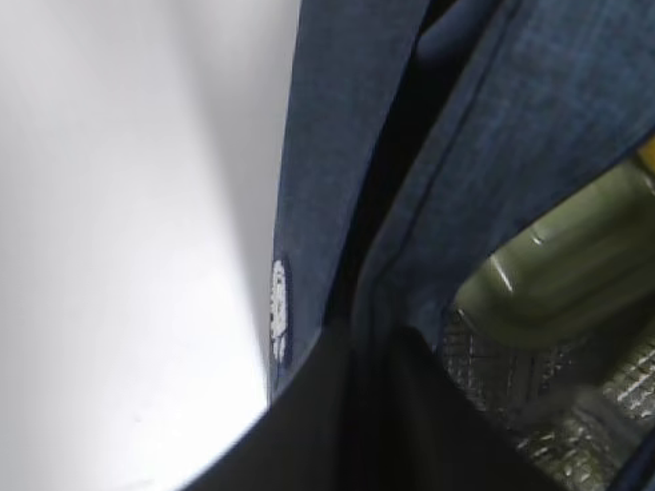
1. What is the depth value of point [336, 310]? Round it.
Estimated at 5 inches.
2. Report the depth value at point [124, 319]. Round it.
That's 13 inches.
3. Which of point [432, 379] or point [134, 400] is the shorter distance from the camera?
That's point [432, 379].
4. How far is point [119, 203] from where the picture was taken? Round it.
About 12 inches.
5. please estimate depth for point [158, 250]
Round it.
Roughly 13 inches from the viewpoint.
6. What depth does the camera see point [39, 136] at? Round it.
Roughly 12 inches.
